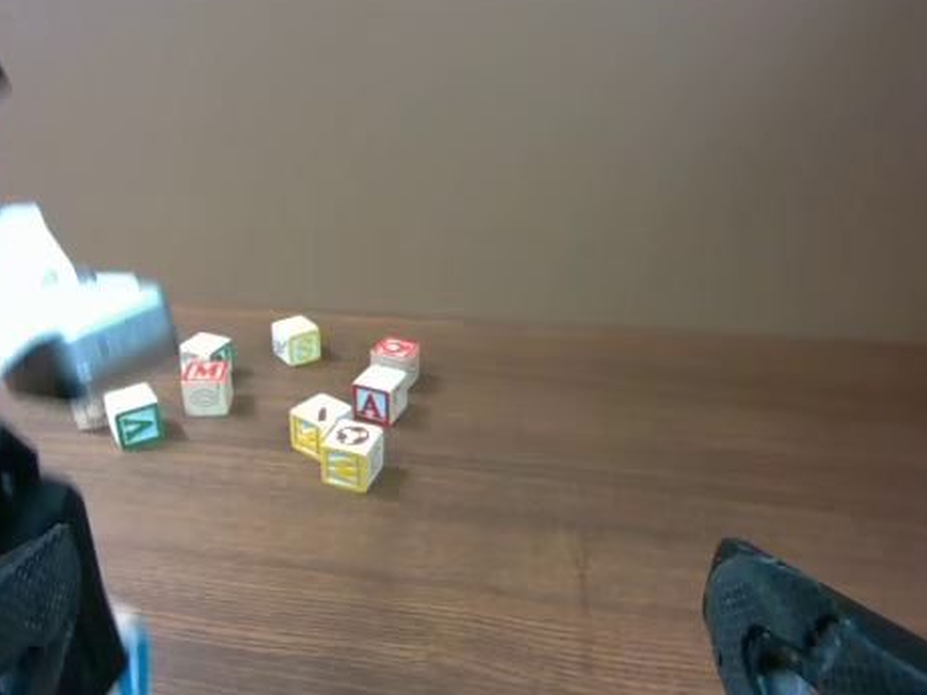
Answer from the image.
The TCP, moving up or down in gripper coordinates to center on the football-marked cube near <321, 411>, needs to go 16 cm down.
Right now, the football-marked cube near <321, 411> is 34 cm from the gripper tips.
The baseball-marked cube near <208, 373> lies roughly 40 cm from the fingertips.
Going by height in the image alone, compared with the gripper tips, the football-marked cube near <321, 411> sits higher.
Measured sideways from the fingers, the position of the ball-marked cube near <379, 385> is 1 cm to the left.
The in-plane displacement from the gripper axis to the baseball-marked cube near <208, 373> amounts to 14 cm to the left and 15 cm down.
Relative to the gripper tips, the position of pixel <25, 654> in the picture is lower.
